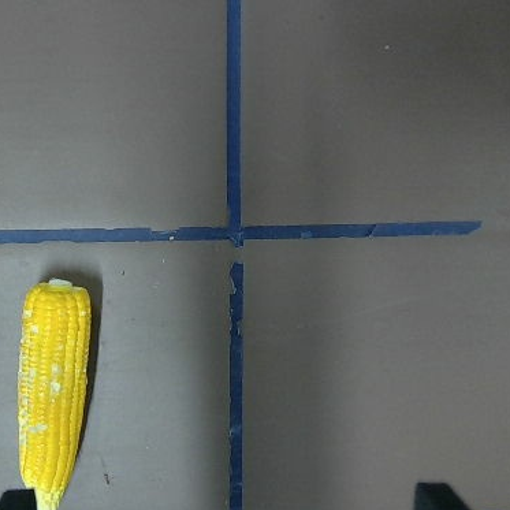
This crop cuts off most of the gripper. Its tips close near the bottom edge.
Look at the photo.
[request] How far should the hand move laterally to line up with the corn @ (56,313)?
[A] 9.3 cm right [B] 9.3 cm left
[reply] B
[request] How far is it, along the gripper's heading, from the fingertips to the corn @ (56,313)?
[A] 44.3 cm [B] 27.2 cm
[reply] B
